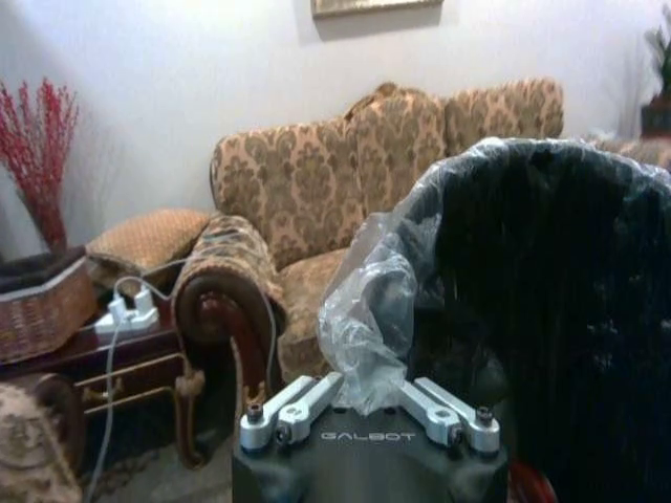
Along the camera's viewing axis, the surface at (x=354, y=149) is 1.9 m out.
The front-to-back separation from the surface at (x=153, y=414) back to the surface at (x=240, y=97) is 0.6 m.
Comparing the surface at (x=142, y=178) with the black trash bin @ (x=545, y=314), the nearer to the camera is the black trash bin @ (x=545, y=314).
The 3D distance between the surface at (x=240, y=97) and the black trash bin @ (x=545, y=314) comes to 2.0 m.
The range from the camera to the surface at (x=566, y=66) is 2.4 m.
Of the surface at (x=382, y=122) and the surface at (x=80, y=316), the more remote from the camera is the surface at (x=382, y=122).
